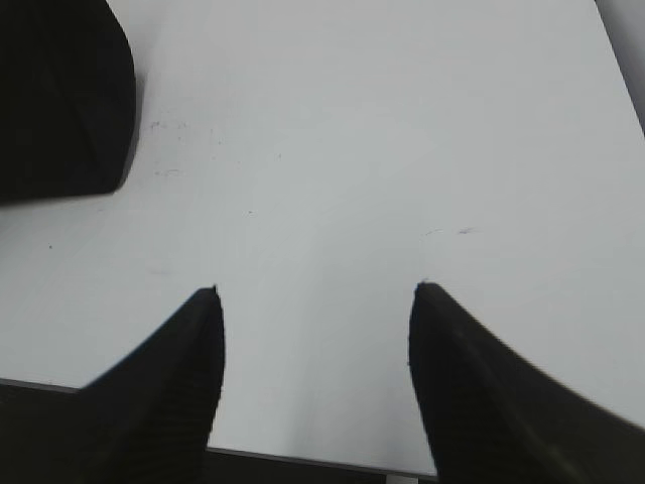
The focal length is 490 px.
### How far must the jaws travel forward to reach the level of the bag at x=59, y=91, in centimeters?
25.5 cm.

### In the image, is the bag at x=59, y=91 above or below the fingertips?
Above.

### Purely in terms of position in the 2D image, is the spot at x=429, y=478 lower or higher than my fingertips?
Lower.

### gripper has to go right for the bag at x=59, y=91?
Nope.

